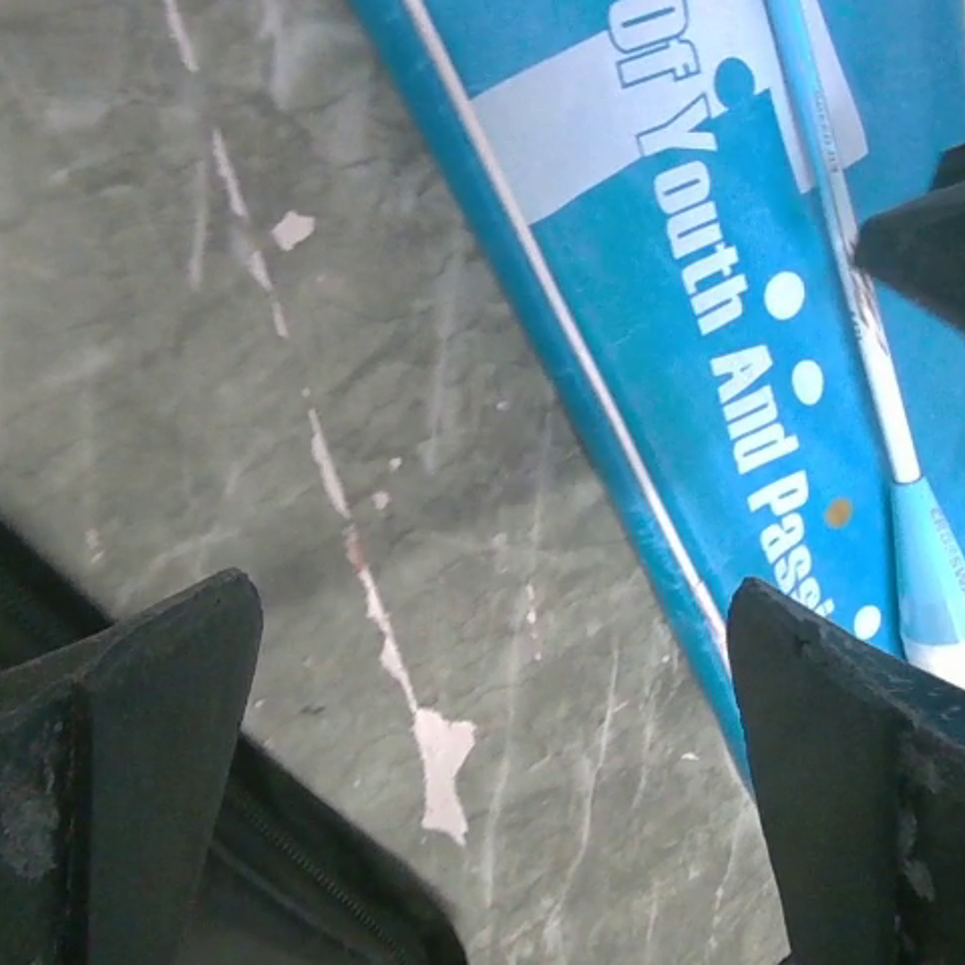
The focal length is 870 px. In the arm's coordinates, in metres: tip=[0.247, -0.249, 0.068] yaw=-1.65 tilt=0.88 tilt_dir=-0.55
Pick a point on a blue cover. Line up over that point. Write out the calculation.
Blue cover: at (600, 109)
Spot straight below the gripper: (381, 537)
Offset right in the image ≈ 0.044 m
Offset up in the image ≈ 0.095 m
Image right, in the arm's axes = (cos(yaw), sin(yaw)) = (cos(-1.65), sin(-1.65)) = (-0.079, -0.997)
Image up, in the arm's axes = (-sin(yaw), cos(yaw)) = (0.997, -0.079)
Move = offset right × image right + offset up × image up = 0.044 × (-0.079, -0.997) + 0.095 × (0.997, -0.079) = (0.091, -0.051) m
New position = tip + move = (0.247, -0.249) + (0.091, -0.051) = (0.338, -0.300) m
Distance to move = √(0.091² + (-0.051)²) = 0.104 m
Already lined up (within 0.02 m)? 0.104 ≥ 0.02, so no
